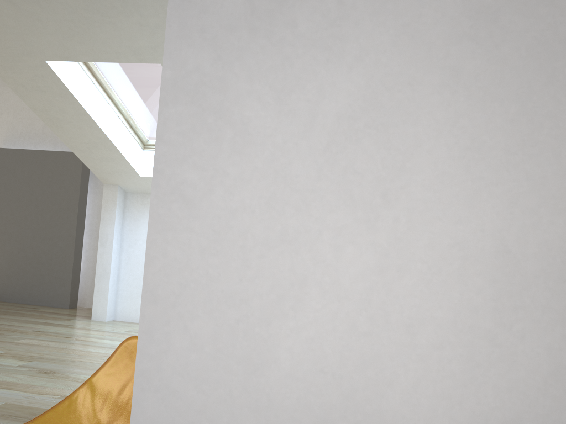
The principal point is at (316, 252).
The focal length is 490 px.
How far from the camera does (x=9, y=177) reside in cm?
717

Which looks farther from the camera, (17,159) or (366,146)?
(17,159)

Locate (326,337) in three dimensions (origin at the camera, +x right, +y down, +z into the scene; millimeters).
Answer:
(5, 46, 264)

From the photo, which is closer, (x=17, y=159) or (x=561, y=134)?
(x=561, y=134)

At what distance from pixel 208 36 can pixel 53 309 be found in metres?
7.43

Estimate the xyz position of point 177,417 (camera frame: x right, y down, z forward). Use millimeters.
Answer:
(-79, 93, 276)

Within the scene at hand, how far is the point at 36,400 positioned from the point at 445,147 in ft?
11.1

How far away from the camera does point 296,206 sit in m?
0.27

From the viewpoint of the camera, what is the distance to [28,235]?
7.09 meters

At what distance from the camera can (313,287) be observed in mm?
266

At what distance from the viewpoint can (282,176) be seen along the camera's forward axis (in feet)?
0.89

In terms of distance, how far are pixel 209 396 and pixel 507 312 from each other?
0.17 m

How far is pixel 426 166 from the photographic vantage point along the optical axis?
0.85 feet

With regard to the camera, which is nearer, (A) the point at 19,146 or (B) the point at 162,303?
(B) the point at 162,303

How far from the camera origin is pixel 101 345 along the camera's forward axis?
4686 mm

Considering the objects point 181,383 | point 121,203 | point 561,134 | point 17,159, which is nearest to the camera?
point 561,134

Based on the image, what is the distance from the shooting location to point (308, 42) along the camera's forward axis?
0.27m

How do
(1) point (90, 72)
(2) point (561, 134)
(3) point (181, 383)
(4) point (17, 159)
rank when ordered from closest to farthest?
(2) point (561, 134)
(3) point (181, 383)
(1) point (90, 72)
(4) point (17, 159)

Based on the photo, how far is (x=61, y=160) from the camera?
23.1 ft

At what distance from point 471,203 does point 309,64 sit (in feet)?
0.38

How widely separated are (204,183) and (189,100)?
49 millimetres

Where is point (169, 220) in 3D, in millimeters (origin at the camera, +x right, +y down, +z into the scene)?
(-84, -19, 279)

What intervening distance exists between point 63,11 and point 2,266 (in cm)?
485
